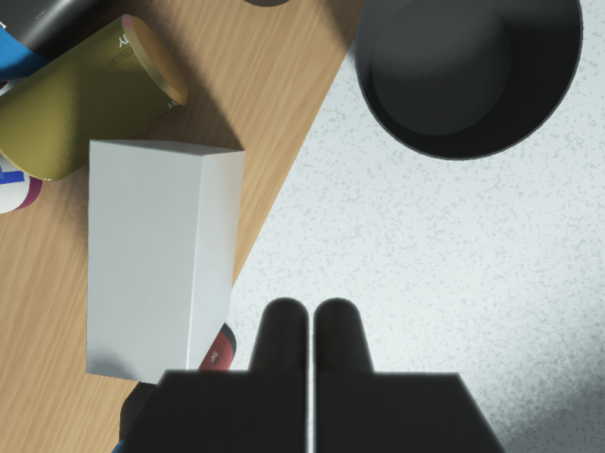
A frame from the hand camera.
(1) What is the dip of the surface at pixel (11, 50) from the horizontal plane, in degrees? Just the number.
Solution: 41
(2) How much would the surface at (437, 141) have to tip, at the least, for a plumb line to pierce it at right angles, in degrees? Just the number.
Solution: 70
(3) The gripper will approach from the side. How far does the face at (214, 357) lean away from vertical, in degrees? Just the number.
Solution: 0
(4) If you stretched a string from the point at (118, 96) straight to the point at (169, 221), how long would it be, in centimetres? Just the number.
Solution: 9.8
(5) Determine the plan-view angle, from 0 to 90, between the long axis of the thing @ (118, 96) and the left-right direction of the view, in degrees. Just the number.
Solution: 28
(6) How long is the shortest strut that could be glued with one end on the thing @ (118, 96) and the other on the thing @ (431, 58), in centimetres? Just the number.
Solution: 12.0
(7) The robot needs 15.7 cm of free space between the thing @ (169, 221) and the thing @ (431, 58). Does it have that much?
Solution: no
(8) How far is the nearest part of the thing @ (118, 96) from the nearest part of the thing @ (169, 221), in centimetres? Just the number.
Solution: 1.0
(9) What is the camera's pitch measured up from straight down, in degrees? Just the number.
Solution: 12
